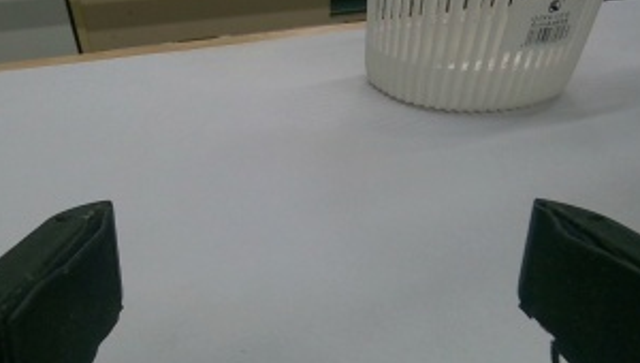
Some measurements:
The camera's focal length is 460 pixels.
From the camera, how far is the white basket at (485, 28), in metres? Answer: I'd say 0.286 metres.
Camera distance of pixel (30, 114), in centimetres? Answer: Somewhere near 30.5 centimetres.
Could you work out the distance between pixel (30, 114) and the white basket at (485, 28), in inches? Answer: 11.9 inches or so.
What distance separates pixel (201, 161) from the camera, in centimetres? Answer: 26.1 centimetres, roughly.
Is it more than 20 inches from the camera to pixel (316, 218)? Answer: nope
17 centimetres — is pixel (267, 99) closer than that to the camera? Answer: nope
